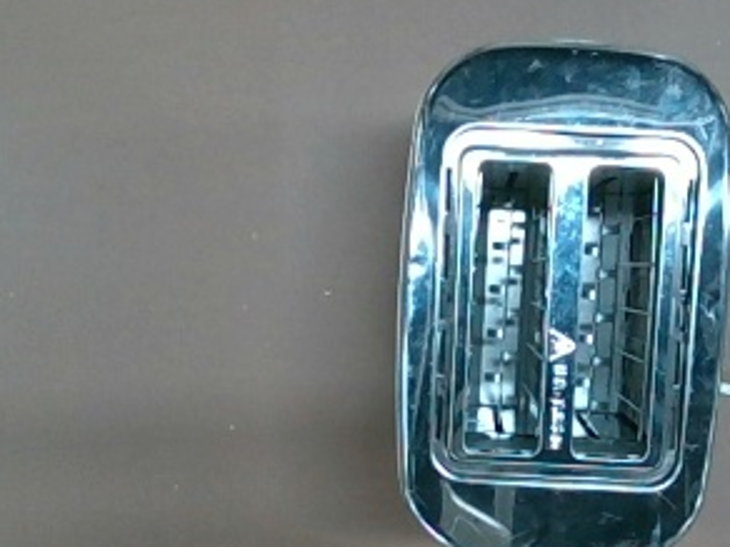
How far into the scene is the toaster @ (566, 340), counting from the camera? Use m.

0.456 metres

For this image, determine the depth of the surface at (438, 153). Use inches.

18.0 inches

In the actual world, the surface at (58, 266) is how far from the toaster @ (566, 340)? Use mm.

366 millimetres

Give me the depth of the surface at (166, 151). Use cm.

65.7 centimetres

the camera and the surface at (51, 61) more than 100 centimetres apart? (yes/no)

no

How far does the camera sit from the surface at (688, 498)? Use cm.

45.1 centimetres

